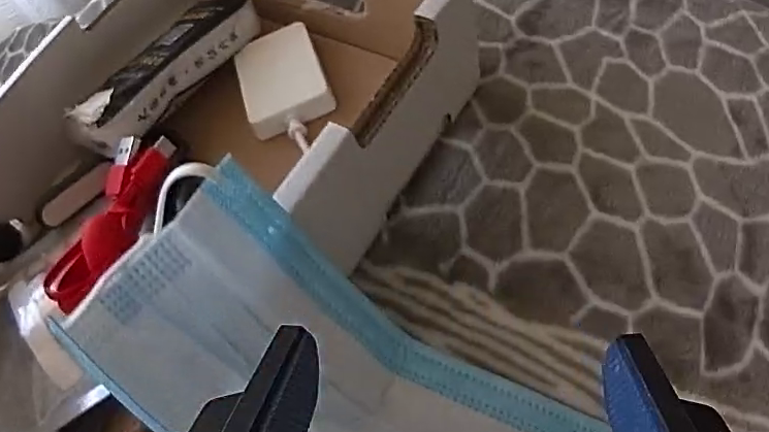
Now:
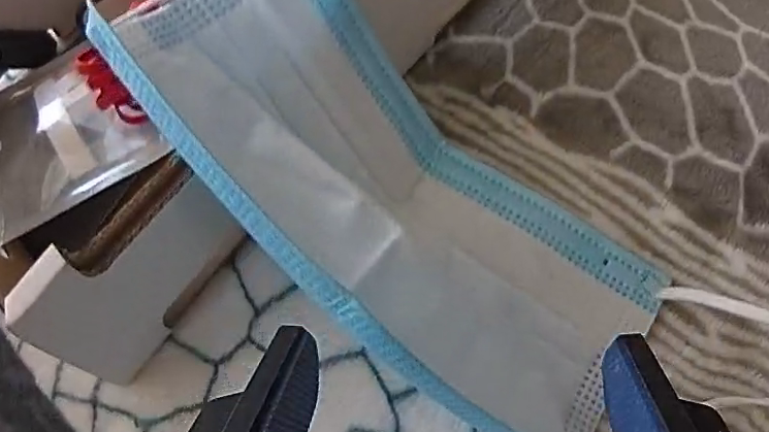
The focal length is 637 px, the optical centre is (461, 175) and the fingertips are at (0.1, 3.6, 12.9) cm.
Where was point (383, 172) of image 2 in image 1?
[353, 387]
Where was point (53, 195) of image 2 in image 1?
[46, 408]
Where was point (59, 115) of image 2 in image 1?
[36, 321]
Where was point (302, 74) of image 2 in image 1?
[260, 319]
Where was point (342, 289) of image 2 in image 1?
out of view
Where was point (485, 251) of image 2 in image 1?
out of view
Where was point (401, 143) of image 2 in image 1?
[367, 354]
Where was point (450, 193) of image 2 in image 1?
[420, 391]
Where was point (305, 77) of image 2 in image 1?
[263, 321]
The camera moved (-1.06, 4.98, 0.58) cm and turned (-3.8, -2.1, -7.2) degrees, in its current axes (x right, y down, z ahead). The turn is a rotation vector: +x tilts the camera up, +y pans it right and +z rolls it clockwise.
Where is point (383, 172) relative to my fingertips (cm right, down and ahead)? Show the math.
In image 1: (353, 387)
Lens distortion: small
Without the rotation = (353, 387) rotated by (3.8, 2.1, 7.2) degrees = (356, 327)
Parallax in y = 327 − 172 = 155 px
Pixels from centre = 327 − 175 = 152 px
Depth = (focal length × move down − pixels from centre × move ahead) ÷ parallax = (637 × 4.98 − 152 × 0.58) ÷ 155 = (3172.26 − 88.16) ÷ 155 = 3084.1 ÷ 155 = 19.9 cm
Right of the camera = (x − centre x) × depth ÷ focal length = (383 − 461) × 19.9 ÷ 637 = -2.4 cm
Down from the camera = (y − centre y) × depth ÷ focal length = (172 − 175) × 19.9 ÷ 637 = -0.1 cm
From the fingertips = (right, down, depth) − fingertips = (-2.4, -0.1, 19.9) − (0.1, 3.6, 12.9) = (-2.5, -3.7, 7.0) cm
Between the fingers? no
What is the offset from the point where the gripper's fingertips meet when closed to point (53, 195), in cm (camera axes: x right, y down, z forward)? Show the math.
In image 1: (46, 408)
Lens distortion: too large to triangulate
Depth ≈ 20.1 cm
Right of the camera ≈ -15.1 cm
Down from the camera ≈ 0.7 cm
From the fingertips = (right, down, depth) − fingertips = (-15.1, 0.7, 20.1) − (0.1, 3.6, 12.9) = (-15.2, -2.9, 7.2) cm
Between the fingers? no
